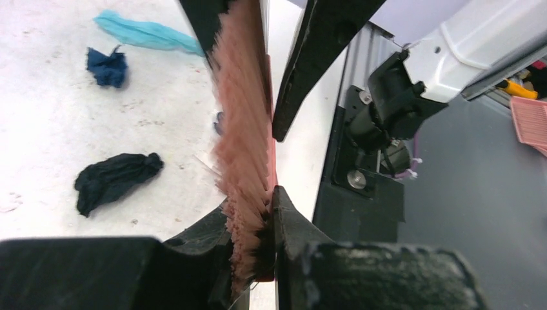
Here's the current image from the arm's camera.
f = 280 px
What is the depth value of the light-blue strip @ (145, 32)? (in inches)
14.7 in
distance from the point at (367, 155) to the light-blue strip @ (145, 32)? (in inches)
14.4 in
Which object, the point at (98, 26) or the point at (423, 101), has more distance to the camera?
the point at (98, 26)
